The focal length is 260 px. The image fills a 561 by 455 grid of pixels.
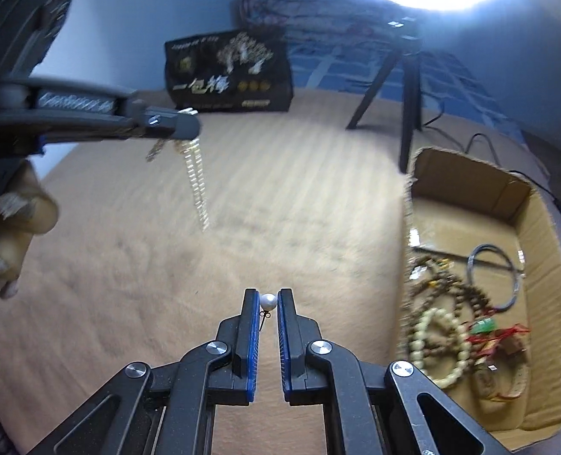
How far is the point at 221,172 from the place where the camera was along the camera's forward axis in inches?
12.85

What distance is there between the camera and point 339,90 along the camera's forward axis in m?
0.514

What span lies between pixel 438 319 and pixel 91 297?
0.331 metres

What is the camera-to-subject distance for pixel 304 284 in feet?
0.721

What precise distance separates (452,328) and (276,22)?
1137mm

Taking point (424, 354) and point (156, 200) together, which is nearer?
point (424, 354)

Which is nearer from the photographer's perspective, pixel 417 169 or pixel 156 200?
pixel 417 169

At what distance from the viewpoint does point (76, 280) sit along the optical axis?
23.2 cm

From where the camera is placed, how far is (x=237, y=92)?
1.351 feet

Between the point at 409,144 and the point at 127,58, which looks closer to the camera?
the point at 409,144

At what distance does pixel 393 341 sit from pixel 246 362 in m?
0.138

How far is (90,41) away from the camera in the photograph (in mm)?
382

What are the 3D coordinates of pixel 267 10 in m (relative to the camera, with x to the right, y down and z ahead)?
(-0.040, -0.877, 0.793)

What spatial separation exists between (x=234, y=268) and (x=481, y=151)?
0.429 m

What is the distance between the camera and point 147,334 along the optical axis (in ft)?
0.640

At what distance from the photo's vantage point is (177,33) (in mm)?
635

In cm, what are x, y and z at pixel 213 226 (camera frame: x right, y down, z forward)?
(-7.0, -0.2, 27.0)

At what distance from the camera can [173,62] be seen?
39.3 cm

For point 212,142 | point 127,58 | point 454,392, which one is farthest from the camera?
point 127,58

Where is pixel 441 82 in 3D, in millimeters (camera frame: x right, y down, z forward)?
(486, -430, 591)

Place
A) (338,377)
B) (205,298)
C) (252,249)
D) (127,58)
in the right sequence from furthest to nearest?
(127,58) > (252,249) > (205,298) > (338,377)

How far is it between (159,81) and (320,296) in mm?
780

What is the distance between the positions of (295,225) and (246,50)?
31.8 centimetres
